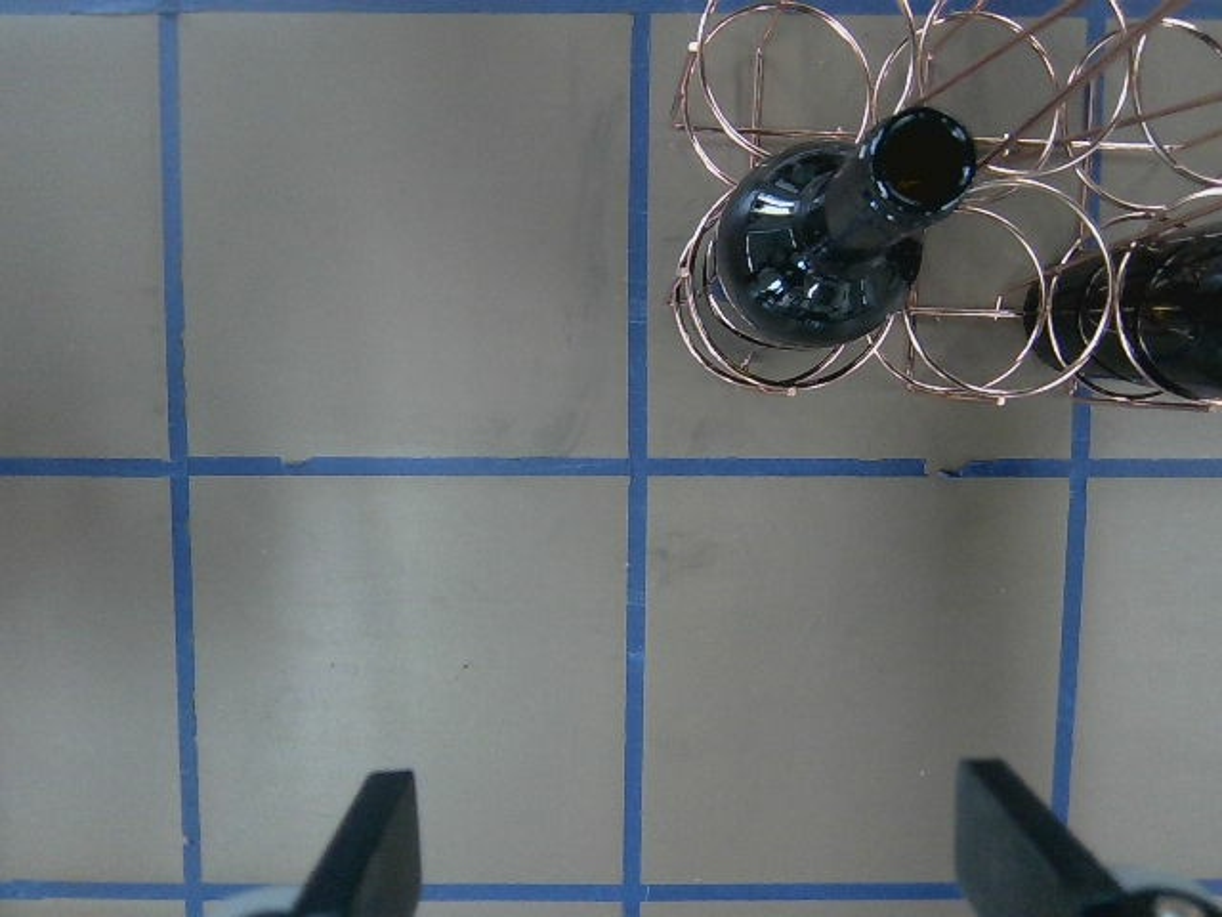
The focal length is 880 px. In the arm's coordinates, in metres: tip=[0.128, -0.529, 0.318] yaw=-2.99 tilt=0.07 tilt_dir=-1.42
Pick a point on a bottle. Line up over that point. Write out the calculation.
Bottle: pixel (816, 249)
Where the gripper would land: (640, 550)
Error right in the image ≈ 0.052 m
Error up in the image ≈ 0.120 m
Image right, in the arm's axes = (cos(yaw), sin(yaw)) = (cos(-2.99), sin(-2.99)) = (-0.989, -0.151)
Image up, in the arm's axes = (-sin(yaw), cos(yaw)) = (0.151, -0.989)
Move = error right * image right + error up * image up = 0.052 * (-0.989, -0.151) + 0.120 * (0.151, -0.989) = (-0.033, -0.127) m
New position = tip + move = (0.128, -0.529) + (-0.033, -0.127) = (0.095, -0.656) m
Distance to move = sqrt((-0.033)^2 + (-0.127)^2) = 0.131 m
Lined up before moving (within 0.02 m)? 0.131 >= 0.02, so no
